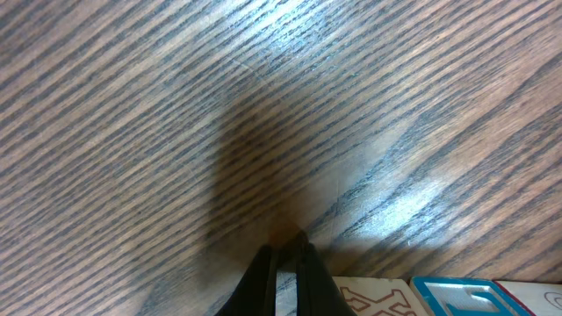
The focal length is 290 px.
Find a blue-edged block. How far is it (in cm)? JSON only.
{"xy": [451, 297], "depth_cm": 8.9}
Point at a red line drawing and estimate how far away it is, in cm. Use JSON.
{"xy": [397, 298], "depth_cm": 8.7}
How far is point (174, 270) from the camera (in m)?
0.10
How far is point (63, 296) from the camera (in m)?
0.10
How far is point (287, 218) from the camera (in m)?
0.09
